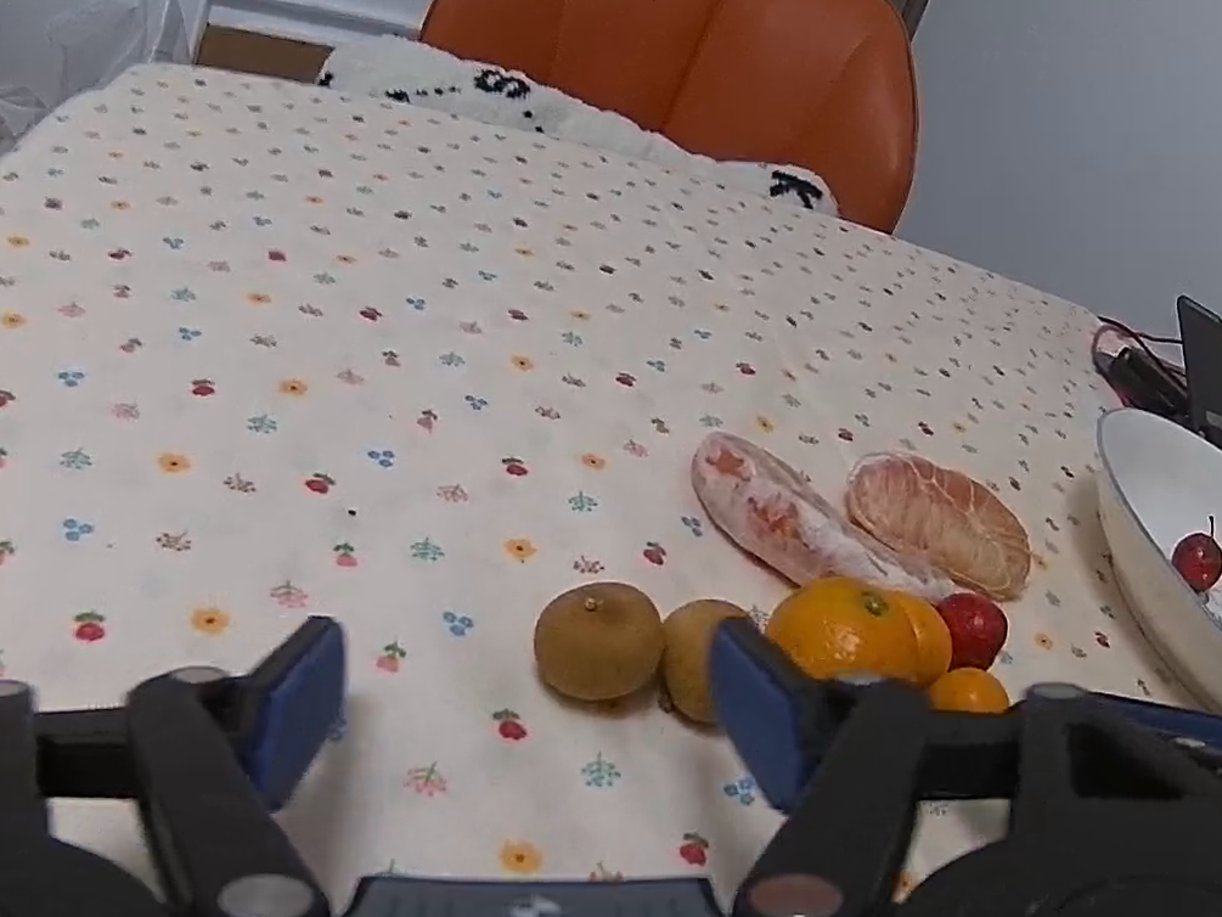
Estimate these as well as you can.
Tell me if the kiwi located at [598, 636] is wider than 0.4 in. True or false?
True.
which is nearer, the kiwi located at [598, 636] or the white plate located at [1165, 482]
The kiwi.
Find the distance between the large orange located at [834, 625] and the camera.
0.189 m.
